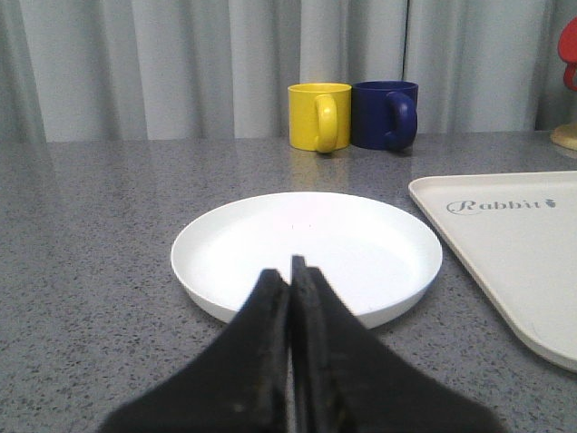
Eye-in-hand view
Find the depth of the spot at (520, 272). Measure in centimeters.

About 29.8 cm.

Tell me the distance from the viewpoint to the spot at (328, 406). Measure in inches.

The camera is 2.7 in from the spot at (328, 406).

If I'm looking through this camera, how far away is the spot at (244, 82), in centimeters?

Looks like 64.9 cm.

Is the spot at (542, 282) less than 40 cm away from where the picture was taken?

Yes

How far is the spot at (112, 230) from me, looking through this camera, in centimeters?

Roughly 38.7 cm.

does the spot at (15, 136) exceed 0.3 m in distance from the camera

Yes

